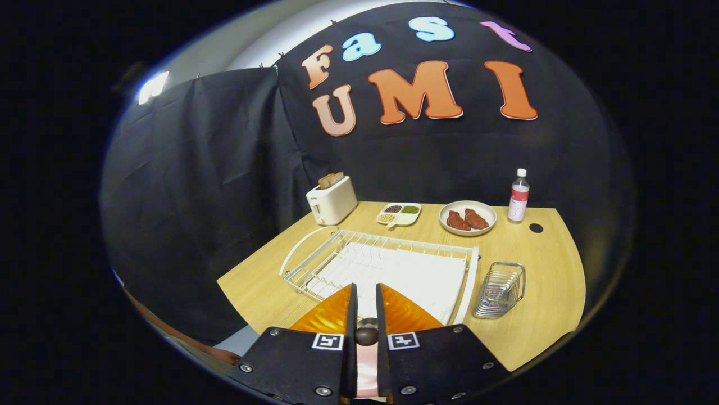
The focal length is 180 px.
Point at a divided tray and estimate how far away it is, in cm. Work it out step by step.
Pixel: (398, 214)
Opposite edges: (377, 215), (418, 215)
Apparent size = 418 − 377 = 41 px
True size ≈ 15.7 cm
Depth = focal length × true size ÷ apparent size = 180 × 15.7 ÷ 41 = 68.9 cm
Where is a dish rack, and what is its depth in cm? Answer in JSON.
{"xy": [382, 264], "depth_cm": 45.7}
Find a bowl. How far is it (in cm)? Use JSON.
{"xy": [467, 217], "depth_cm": 54.5}
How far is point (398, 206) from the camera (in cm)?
74.7
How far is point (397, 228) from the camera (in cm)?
62.6
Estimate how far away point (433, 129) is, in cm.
61.1
